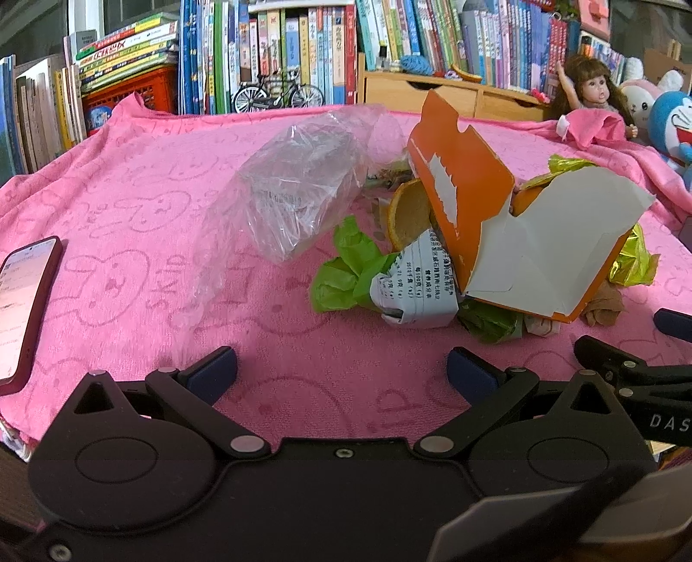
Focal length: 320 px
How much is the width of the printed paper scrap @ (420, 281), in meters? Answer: 0.034m.
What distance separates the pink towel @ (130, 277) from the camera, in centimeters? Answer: 19.4cm.
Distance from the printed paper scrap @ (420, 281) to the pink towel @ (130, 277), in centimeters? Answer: 19.5cm.
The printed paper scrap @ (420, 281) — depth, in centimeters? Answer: 12.5cm.
